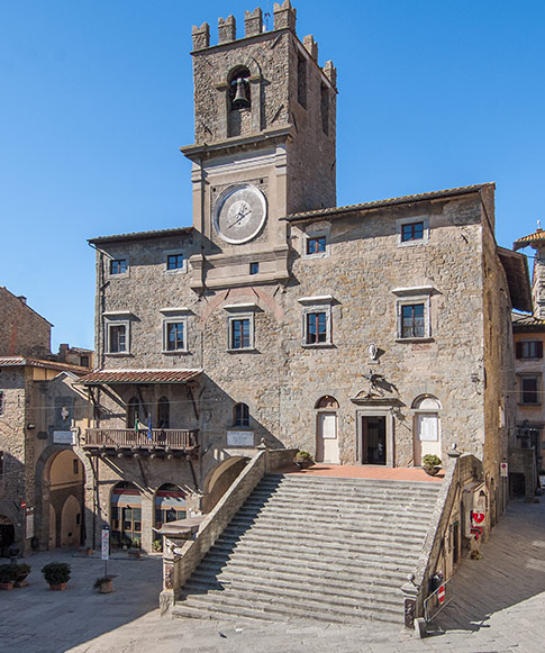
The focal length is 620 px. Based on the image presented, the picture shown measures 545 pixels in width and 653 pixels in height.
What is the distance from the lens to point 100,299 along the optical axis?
107 ft

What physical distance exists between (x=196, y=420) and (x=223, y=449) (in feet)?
6.44

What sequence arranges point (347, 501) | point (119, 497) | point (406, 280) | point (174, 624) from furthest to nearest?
point (119, 497), point (406, 280), point (347, 501), point (174, 624)

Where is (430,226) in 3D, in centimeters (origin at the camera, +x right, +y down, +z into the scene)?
(656, -414, 2543)

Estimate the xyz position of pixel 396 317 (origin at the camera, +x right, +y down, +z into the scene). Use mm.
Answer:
(5200, -380, 25891)

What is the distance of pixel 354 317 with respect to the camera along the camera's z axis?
87.7 feet

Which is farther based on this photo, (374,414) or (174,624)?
(374,414)

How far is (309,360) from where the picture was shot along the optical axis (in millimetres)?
27602

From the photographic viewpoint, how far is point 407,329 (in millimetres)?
25733

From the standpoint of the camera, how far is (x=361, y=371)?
26391 millimetres

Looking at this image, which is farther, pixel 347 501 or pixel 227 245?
pixel 227 245

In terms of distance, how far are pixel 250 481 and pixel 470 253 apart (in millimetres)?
12431

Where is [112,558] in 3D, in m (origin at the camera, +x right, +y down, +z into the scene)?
(-7.37, 10.69, 28.66)

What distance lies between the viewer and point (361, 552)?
61.4ft

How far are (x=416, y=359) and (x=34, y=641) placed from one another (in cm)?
1659

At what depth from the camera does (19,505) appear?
101 feet

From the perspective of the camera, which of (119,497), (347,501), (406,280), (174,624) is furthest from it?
(119,497)

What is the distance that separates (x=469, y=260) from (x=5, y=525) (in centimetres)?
2575

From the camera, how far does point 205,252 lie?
1199 inches

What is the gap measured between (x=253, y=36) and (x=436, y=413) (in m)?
19.9

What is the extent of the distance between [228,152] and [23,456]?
18.2 metres

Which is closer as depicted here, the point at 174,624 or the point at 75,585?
the point at 174,624

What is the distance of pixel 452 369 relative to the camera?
80.5 feet
